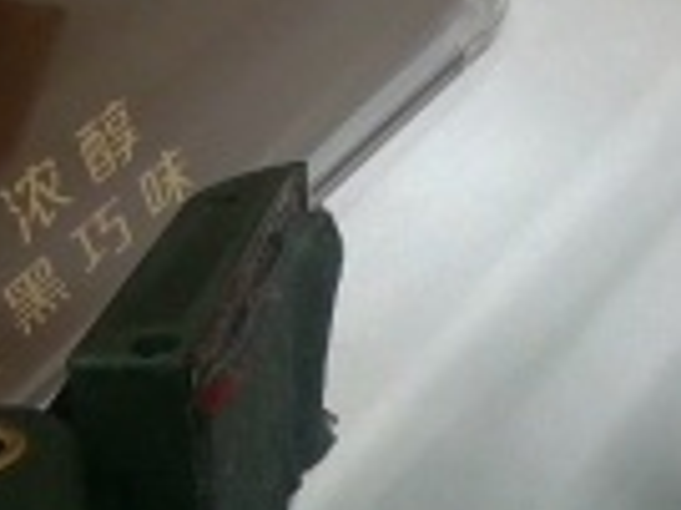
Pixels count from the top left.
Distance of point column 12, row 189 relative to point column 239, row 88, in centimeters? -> It's about 2.9 centimeters.
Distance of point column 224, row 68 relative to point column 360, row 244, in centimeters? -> It's about 3.2 centimeters.
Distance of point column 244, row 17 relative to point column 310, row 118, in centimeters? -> It's about 2.0 centimeters.
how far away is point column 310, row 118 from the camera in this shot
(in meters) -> Roughly 0.136 meters.
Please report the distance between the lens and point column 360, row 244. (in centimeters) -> Maybe 14.2 centimeters.
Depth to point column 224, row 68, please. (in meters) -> It's about 0.121 meters away.
